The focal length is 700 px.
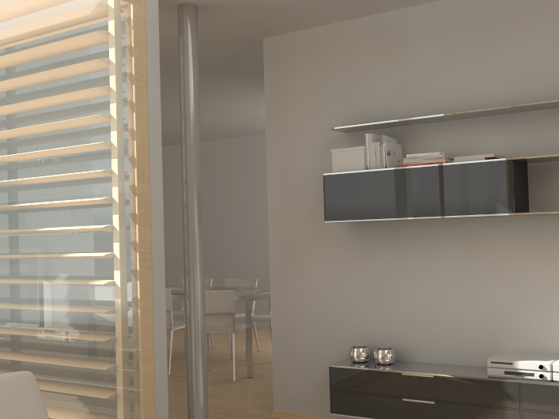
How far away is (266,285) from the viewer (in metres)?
9.70

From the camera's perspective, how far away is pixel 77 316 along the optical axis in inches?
140

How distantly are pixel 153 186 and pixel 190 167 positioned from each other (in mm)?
303

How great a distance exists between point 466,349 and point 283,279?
1384mm

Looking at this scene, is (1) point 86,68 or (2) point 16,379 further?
(1) point 86,68

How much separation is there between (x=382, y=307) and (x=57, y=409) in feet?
6.75

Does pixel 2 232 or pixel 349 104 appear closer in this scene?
pixel 2 232

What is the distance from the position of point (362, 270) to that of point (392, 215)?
1.95ft

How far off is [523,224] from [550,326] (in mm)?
600

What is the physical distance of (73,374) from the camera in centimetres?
352

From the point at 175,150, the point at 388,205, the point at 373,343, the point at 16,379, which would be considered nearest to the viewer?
the point at 16,379

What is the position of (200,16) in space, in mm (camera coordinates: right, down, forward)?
(-506, -1239, 4558)

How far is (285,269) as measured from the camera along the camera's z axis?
4931mm

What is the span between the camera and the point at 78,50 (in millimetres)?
3649

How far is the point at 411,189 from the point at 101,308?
185 centimetres

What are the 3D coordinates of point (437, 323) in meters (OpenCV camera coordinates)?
(0.97, 0.70, 4.27)

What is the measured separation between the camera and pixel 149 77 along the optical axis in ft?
13.3

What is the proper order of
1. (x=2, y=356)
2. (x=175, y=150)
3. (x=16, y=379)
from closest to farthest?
1. (x=16, y=379)
2. (x=2, y=356)
3. (x=175, y=150)

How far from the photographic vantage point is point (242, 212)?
996cm

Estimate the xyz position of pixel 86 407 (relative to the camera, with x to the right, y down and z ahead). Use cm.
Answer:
(-97, 100, 358)

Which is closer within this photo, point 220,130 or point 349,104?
point 349,104

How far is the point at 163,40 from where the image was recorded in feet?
16.7

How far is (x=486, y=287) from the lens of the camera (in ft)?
13.5
